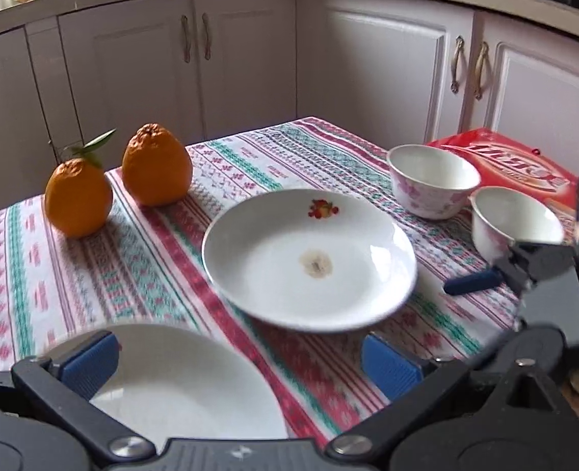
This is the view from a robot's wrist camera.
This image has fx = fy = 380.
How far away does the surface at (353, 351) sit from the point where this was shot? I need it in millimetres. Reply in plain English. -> Looking through the camera, the surface at (353, 351) is about 276 millimetres away.
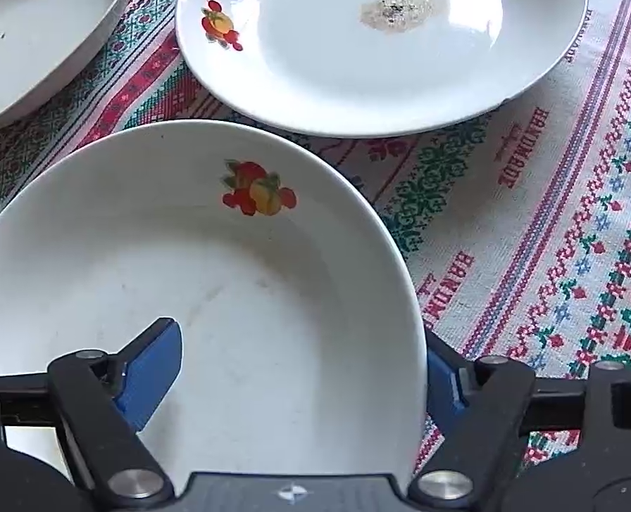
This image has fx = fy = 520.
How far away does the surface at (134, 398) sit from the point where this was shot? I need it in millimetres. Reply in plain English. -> Looking through the camera, the surface at (134, 398) is about 101 millimetres away.
